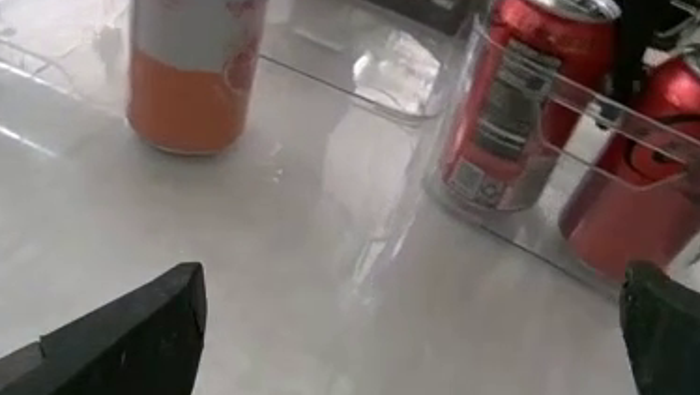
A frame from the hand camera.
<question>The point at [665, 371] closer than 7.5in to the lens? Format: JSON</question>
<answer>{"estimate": true}</answer>
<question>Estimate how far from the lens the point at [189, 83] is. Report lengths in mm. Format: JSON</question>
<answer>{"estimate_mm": 303}</answer>
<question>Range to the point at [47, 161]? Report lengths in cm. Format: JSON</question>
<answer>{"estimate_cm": 30.8}</answer>
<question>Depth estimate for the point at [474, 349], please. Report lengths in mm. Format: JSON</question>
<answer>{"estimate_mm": 290}</answer>
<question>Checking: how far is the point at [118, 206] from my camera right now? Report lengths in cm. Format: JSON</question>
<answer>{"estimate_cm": 29.8}</answer>
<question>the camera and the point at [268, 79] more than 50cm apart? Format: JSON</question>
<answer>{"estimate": false}</answer>
